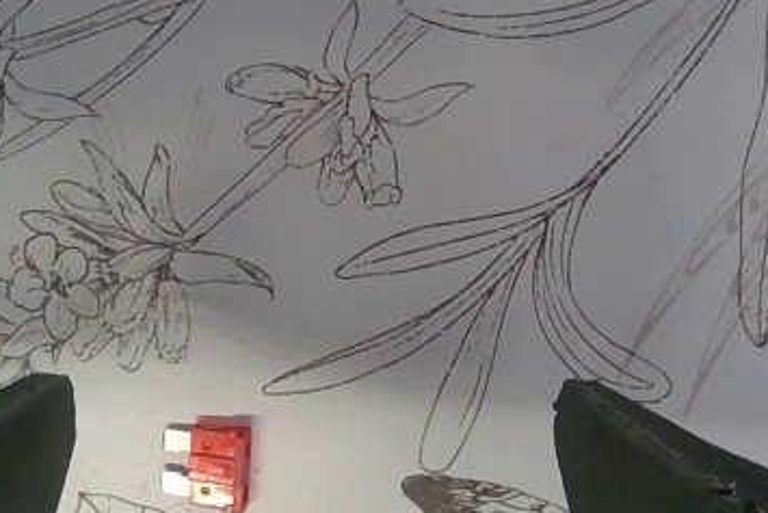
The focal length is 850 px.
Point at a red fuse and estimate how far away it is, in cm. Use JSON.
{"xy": [206, 464], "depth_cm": 18.0}
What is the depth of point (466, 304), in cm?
17.0
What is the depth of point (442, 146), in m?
0.165
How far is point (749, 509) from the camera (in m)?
0.088
